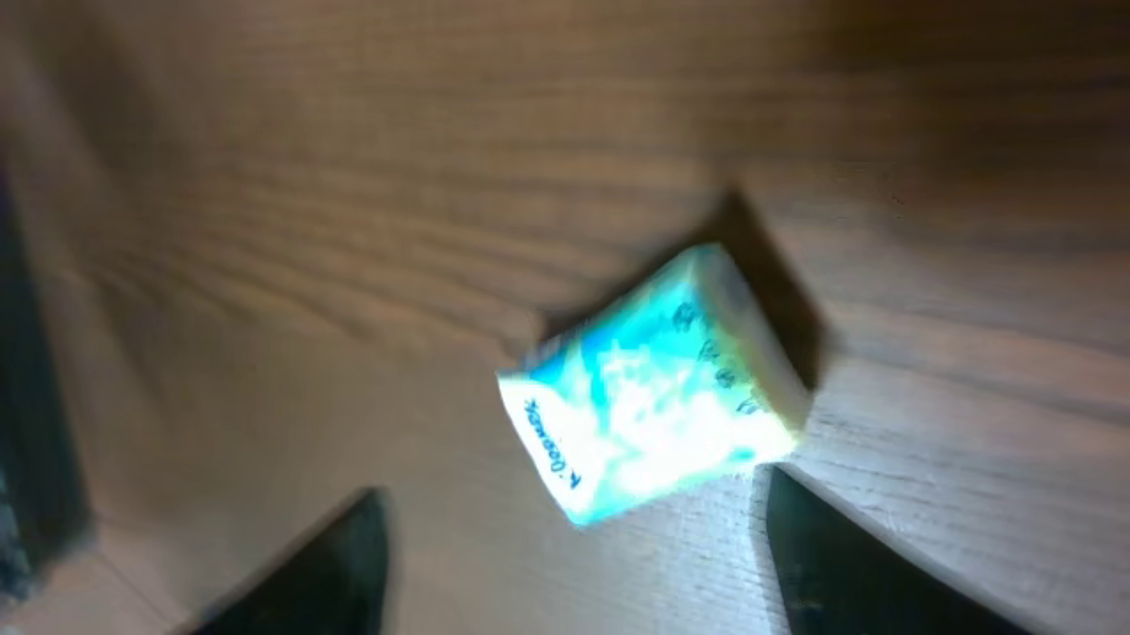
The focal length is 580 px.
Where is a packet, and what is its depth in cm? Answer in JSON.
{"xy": [657, 399], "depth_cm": 13.7}
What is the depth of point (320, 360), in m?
0.255
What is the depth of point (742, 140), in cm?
14.6
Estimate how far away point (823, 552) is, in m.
0.069
